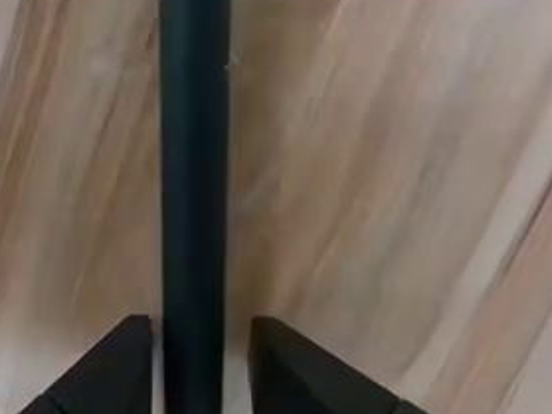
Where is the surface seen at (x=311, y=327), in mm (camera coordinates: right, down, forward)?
(6, 21, 115)

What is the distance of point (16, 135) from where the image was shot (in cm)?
9.5

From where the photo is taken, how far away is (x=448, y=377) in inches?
4.96

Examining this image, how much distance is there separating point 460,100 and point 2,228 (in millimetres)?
76

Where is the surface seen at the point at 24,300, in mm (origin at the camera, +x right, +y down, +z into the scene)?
(-43, 16, 104)

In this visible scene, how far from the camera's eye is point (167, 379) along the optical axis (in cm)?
10.3

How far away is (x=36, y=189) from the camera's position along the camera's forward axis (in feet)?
0.324

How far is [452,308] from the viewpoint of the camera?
0.122m

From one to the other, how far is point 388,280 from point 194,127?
4.6 centimetres

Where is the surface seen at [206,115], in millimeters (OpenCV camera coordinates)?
(-10, -13, 93)

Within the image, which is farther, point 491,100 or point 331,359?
point 491,100

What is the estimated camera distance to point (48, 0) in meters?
0.091

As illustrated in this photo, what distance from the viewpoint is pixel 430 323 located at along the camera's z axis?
0.399 feet

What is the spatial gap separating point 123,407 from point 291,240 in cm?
4.6

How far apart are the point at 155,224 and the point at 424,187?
0.147ft

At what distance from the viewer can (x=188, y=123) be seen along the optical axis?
0.303 feet

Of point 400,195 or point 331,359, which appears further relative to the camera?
point 400,195

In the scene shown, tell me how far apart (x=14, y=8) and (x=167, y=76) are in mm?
25

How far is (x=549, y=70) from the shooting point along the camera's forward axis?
0.364ft
